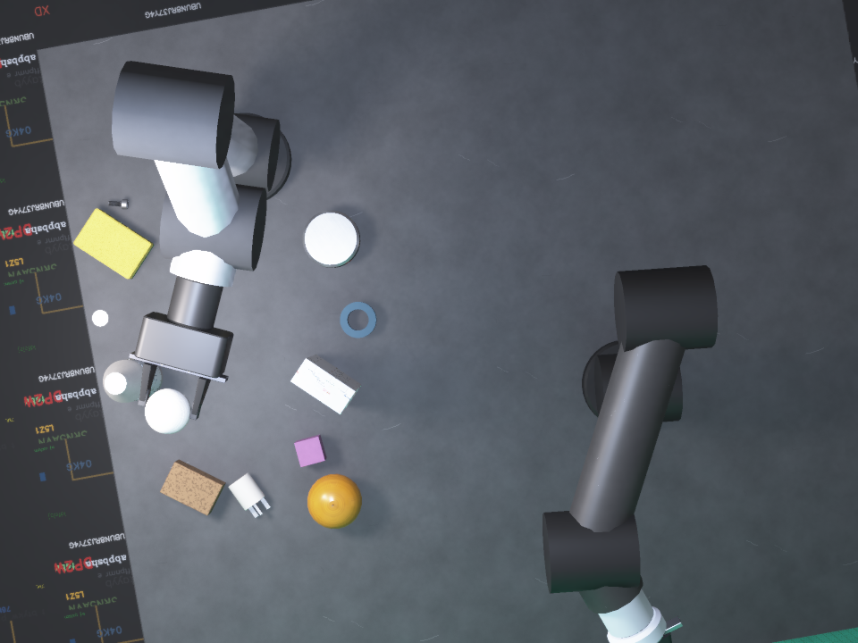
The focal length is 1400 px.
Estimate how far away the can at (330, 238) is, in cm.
208.8
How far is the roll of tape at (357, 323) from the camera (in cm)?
208.0
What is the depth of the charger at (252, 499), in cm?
211.7
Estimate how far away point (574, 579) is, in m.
1.704
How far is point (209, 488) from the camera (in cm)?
207.2
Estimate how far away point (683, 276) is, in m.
1.681
